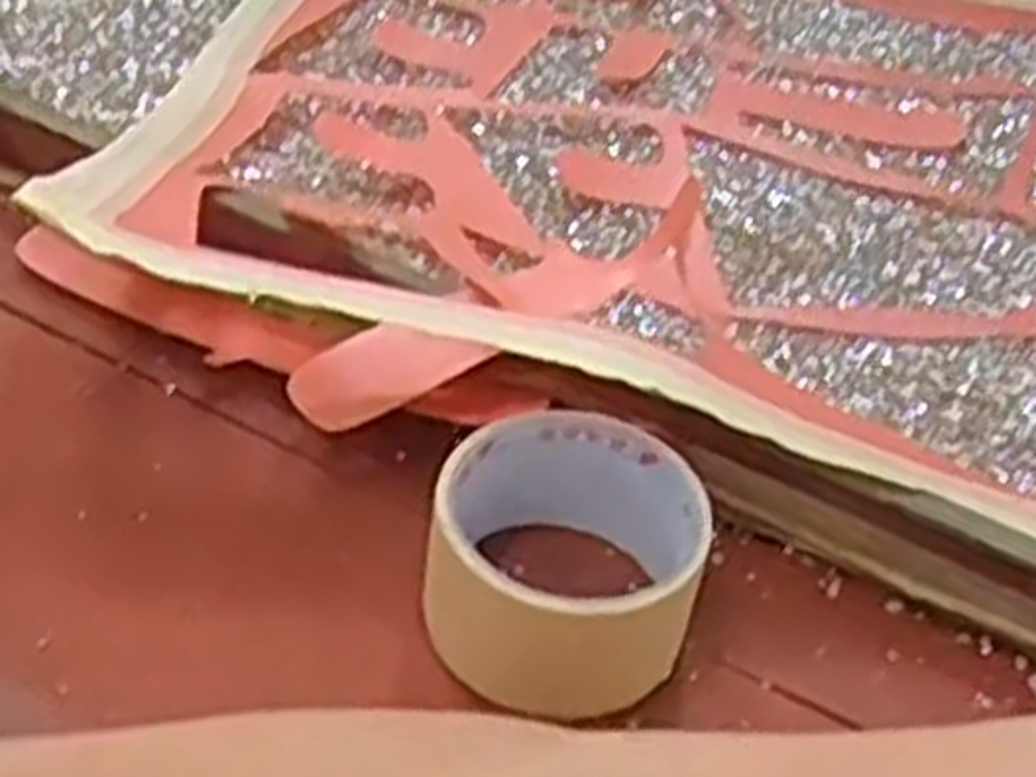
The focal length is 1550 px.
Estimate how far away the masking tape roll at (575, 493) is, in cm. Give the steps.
Edges: (567, 409), (567, 722)
True size ≈ 10.2 cm
Size in the image = 722 - 409 = 313 px
Distance = focal length · true size / size in the image = 1550 · 10.2 / 313 = 50.5 cm
